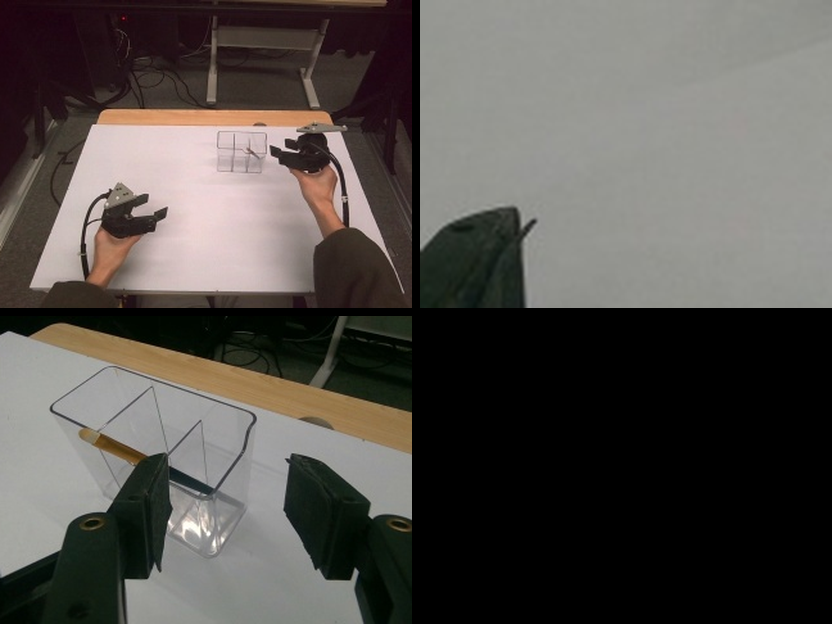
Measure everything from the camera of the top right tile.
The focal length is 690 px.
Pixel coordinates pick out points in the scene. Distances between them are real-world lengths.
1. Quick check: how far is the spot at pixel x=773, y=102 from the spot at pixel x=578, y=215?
3.6 in
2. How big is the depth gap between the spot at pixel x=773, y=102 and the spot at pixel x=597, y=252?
2.3 in
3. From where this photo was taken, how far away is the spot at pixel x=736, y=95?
9.9 in
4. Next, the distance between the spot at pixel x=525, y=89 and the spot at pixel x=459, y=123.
1.1 in
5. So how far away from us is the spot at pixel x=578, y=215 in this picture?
8.0 in
